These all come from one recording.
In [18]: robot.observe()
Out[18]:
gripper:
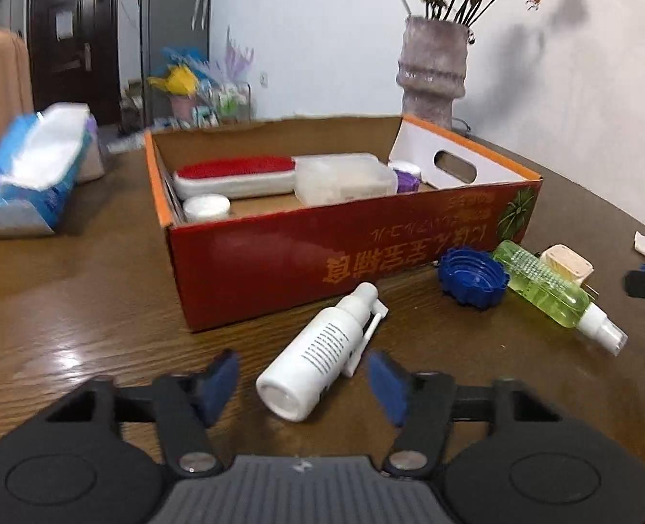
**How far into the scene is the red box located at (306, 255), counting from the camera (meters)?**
0.206

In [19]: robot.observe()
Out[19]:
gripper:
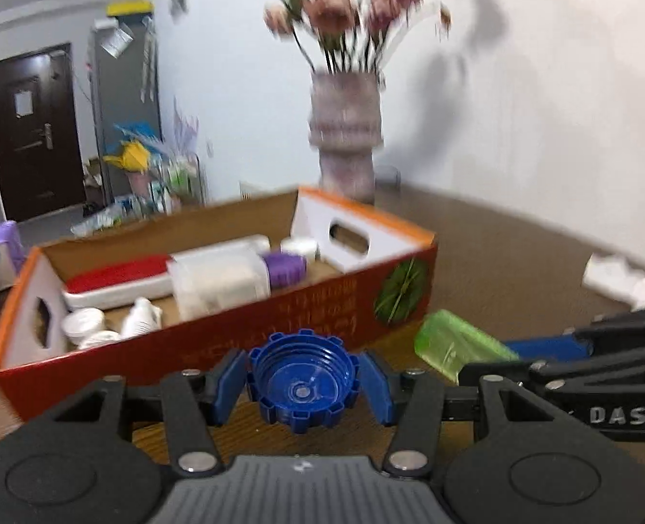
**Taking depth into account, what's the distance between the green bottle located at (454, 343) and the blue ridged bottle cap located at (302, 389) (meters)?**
0.093

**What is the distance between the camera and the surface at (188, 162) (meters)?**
1.881

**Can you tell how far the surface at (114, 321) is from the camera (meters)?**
0.294

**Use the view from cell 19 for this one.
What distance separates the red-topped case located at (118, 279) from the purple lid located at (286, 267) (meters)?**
0.169

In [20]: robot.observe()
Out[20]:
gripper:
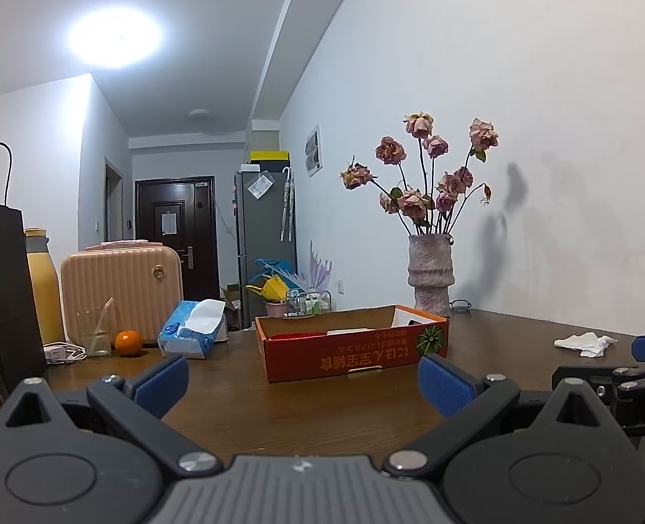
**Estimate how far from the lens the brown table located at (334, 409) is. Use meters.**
0.436

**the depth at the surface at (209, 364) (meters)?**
0.647

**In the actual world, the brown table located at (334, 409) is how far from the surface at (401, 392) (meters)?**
0.105

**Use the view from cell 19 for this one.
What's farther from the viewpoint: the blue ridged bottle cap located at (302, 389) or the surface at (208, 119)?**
surface at (208, 119)

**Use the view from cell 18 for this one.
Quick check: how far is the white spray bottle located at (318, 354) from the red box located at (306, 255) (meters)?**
0.063

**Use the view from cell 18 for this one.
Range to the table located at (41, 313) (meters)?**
0.194

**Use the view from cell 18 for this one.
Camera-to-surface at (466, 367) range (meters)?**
0.194

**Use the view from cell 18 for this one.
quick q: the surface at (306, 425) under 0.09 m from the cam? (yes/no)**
no

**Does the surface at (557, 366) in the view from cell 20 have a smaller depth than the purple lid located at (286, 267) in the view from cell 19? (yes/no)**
no

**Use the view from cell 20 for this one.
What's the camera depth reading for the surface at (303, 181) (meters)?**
3.104

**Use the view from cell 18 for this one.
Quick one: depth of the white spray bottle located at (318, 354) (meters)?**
0.165

